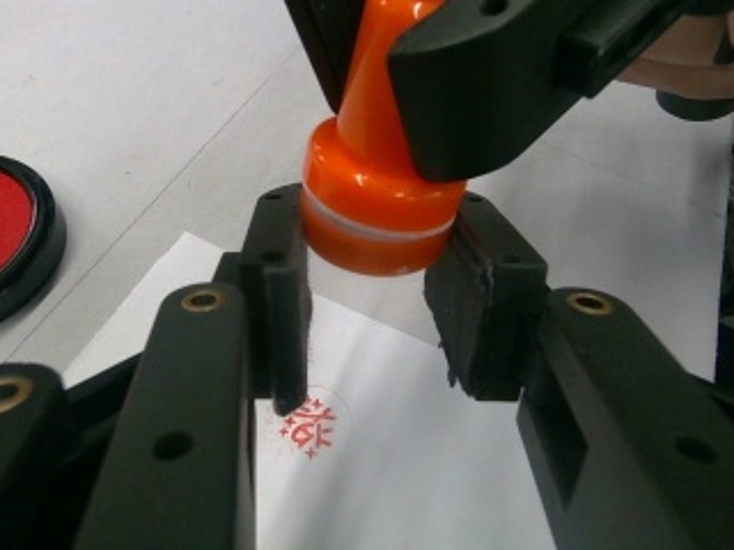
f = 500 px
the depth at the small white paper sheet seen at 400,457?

14.4 cm

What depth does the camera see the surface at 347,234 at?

7.6 cm

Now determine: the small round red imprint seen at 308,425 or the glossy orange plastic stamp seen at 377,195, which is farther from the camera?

the small round red imprint

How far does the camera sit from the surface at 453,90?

5.8 cm

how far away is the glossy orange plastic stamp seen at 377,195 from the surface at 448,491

10.1 cm

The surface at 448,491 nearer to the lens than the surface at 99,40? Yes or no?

yes

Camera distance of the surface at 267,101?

21.5 cm

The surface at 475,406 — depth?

15.5 cm

